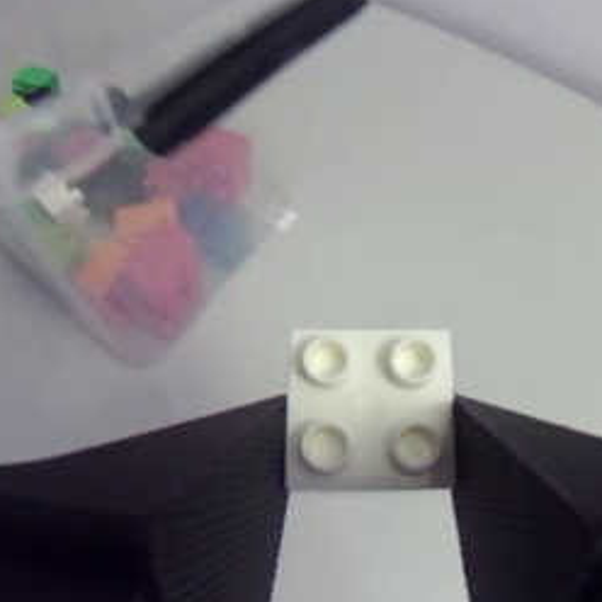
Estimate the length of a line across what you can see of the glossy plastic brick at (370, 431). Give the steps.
True span: about 2.8 cm
Edges: (370, 331), (370, 489)
Apparent span = 489 - 331 = 158 px
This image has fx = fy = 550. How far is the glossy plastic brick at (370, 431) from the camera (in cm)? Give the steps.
Depth = focal length * true span / apparent span = 550 * 2.8 / 158 = 9.7 cm
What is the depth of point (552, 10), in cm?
42.2
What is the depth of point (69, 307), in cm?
23.4
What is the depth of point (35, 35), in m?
0.40
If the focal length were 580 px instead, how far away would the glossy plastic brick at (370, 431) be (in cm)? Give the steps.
Depth = focal length * true span / apparent span = 580 * 2.8 / 158 = 10.3 cm
